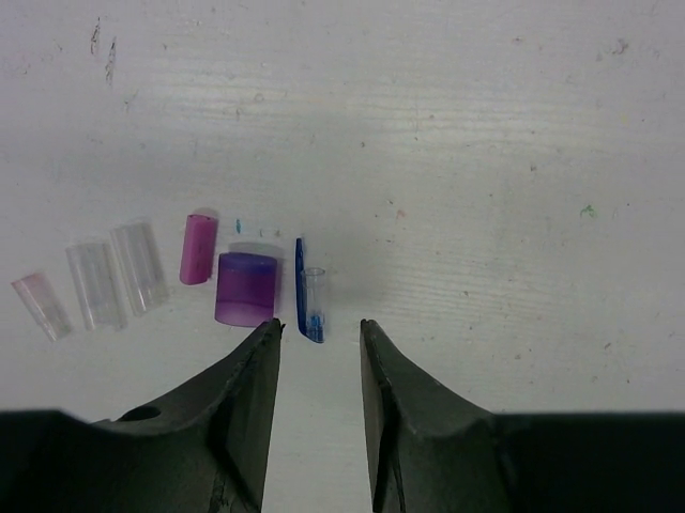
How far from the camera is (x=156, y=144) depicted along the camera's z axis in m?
0.18

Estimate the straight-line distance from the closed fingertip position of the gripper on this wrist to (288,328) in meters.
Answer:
0.06

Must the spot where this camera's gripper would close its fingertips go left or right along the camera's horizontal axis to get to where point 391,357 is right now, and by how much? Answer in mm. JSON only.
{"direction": "right", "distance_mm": 19}

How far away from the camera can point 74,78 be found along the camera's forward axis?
0.17 m

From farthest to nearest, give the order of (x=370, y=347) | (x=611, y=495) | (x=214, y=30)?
(x=214, y=30)
(x=370, y=347)
(x=611, y=495)

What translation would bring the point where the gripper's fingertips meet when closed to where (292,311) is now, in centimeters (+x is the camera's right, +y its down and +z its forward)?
(-1.9, 0.0, 5.3)

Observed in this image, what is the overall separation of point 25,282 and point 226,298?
10.1 centimetres

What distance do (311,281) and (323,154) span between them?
0.192ft

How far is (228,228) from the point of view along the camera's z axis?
0.19 metres

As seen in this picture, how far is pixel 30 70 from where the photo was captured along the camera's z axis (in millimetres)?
174

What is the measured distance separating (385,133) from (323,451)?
0.541ft

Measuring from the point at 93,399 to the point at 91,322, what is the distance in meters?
0.04

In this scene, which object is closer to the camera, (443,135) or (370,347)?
(370,347)

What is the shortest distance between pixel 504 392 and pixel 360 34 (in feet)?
0.60

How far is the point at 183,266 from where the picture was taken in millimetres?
187

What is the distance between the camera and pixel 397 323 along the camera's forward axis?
0.20m

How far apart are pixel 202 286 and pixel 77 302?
6.3cm

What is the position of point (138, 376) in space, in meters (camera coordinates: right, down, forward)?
(-0.107, 0.059, 0.210)

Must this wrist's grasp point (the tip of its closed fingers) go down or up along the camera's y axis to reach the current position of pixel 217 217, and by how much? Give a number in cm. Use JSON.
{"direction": "up", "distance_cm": 4.4}

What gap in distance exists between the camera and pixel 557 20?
6.61 inches

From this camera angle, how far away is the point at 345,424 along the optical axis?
0.22 m

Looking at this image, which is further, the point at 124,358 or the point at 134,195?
the point at 124,358

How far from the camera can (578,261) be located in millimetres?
194

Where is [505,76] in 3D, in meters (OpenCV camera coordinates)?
(0.066, -0.077, 0.173)

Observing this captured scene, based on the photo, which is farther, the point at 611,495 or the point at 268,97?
the point at 268,97

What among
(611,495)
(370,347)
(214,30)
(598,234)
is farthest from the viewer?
(598,234)

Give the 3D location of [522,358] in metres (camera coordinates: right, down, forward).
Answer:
(0.086, 0.049, 0.206)
